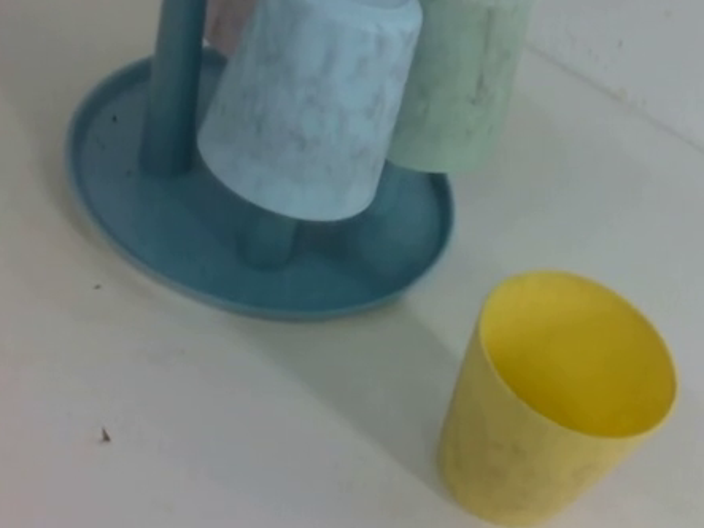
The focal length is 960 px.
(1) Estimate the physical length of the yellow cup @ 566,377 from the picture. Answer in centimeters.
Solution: It comes to about 10.1 cm.
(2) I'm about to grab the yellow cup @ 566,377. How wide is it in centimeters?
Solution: Probably around 6.8 cm.
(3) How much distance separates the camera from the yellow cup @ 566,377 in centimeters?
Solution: Its depth is about 39.9 cm.
